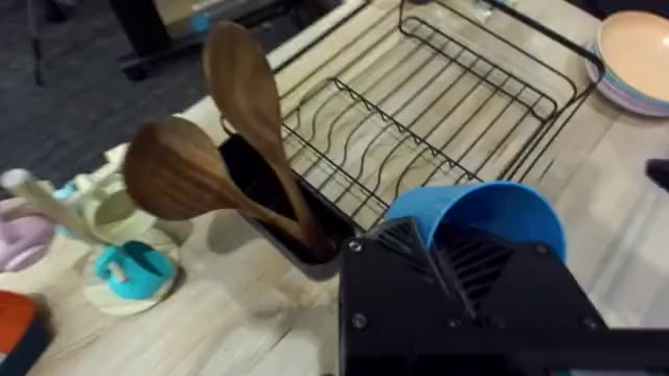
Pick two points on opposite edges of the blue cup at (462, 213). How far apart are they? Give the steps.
True span: about 8.4 cm
Endpoints: (390, 207), (560, 223)
Apparent span = sqrt((560 - 390)^2 + (223 - 207)^2) = 171 px
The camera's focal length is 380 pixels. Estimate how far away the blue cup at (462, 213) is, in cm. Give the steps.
Depth = focal length * true span / apparent span = 380 * 8.4 / 171 = 18.7 cm
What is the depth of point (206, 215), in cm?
46.2
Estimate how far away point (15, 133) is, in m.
1.435
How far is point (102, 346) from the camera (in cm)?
39.8
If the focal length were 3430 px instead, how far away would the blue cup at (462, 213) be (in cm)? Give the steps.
Depth = focal length * true span / apparent span = 3430 * 8.4 / 171 = 168.5 cm
